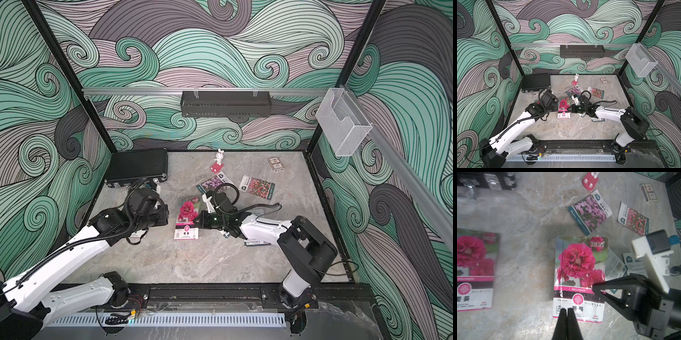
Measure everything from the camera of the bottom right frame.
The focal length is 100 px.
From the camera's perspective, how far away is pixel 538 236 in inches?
11.08

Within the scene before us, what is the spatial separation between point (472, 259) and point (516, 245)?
0.326 ft

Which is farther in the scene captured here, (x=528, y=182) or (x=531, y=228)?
(x=528, y=182)

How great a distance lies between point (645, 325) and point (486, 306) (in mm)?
312

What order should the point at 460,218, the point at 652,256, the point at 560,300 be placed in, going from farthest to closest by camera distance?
the point at 460,218 > the point at 560,300 > the point at 652,256

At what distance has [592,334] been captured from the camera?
28.1 centimetres

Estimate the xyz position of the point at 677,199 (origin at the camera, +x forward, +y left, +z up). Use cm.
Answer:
(56.5, -61.8, 30.3)

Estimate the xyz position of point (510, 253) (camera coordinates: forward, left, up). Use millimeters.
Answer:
(248, 155, 7)

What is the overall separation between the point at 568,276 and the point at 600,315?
101 mm

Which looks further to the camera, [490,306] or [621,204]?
[621,204]

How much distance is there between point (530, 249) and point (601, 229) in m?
0.260

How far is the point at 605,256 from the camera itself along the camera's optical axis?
0.656 ft

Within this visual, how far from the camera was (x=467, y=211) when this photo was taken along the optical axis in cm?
23.5

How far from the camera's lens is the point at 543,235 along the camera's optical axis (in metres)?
0.287

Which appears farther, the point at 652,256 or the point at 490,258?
the point at 490,258

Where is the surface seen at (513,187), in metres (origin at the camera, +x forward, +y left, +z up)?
(0.269, 0.160, 0.184)

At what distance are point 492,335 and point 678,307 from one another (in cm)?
35.7

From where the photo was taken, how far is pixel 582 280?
198 mm

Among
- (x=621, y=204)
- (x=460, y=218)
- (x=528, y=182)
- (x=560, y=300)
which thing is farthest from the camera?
(x=621, y=204)

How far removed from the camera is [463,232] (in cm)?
22.3

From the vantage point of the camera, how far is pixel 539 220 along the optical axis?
11.48 inches

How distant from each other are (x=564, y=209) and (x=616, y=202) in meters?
0.241

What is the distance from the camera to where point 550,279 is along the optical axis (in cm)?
26.9
